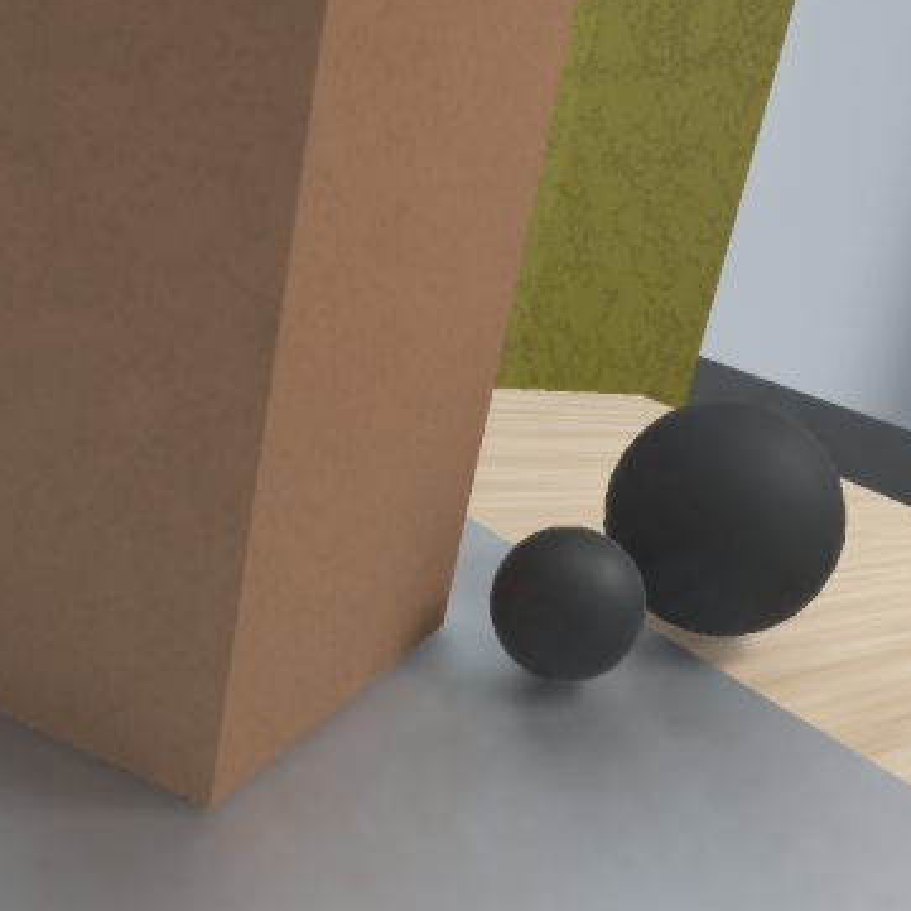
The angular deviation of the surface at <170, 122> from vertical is 0 degrees.
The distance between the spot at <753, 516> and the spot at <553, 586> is 6.1 cm.
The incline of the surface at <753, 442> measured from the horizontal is 36 degrees.
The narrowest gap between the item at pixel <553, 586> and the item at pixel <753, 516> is 1.6 cm.
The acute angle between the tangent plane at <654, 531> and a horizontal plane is 90 degrees.
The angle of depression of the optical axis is 15 degrees.
